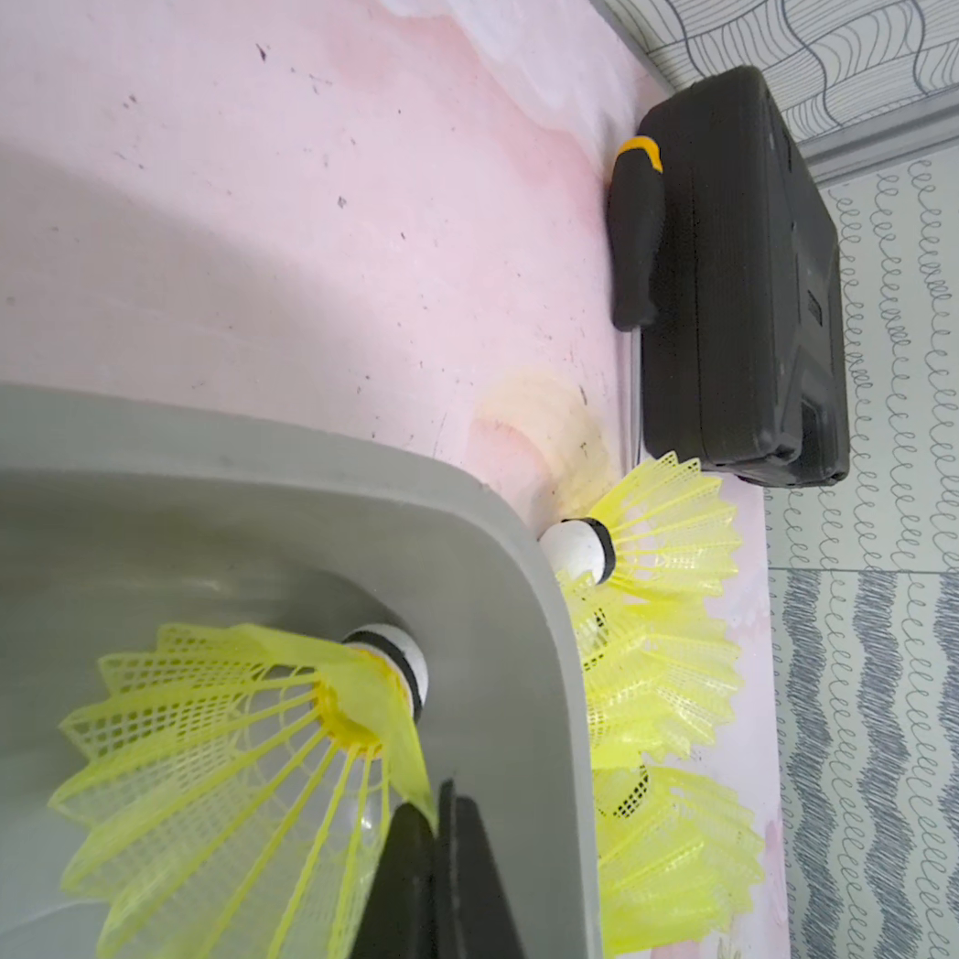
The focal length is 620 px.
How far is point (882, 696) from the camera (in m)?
0.529
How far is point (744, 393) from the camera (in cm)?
29.5
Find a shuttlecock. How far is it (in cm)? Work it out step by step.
Location: (650, 544)
Endpoints: (612, 490), (685, 595)
Apparent size = sqrt((685 - 612)^2 + (595 - 490)^2) = 128 px
Actual size ≈ 4.9 cm
Distance = focal length * actual size / apparent size = 620 * 4.9 / 128 = 23.7 cm
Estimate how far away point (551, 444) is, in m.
0.260
